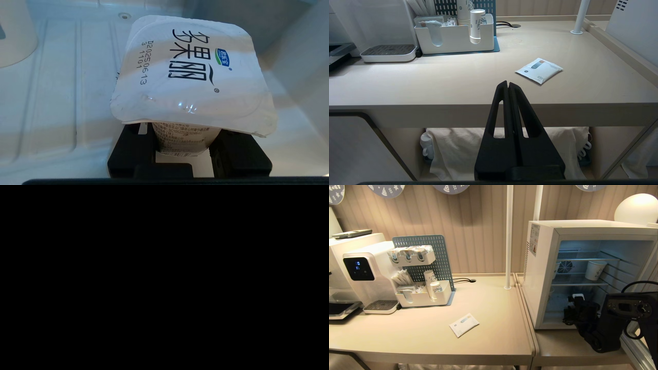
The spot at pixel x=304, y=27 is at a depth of 5.5 inches.
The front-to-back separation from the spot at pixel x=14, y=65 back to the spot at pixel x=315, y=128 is 1.1 inches.
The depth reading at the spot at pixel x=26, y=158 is 3.5 inches.
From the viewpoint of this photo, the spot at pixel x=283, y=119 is 5.5 inches away.
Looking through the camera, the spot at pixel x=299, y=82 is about 5.9 inches away.
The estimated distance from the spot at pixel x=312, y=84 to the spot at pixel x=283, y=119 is 1.6 inches.
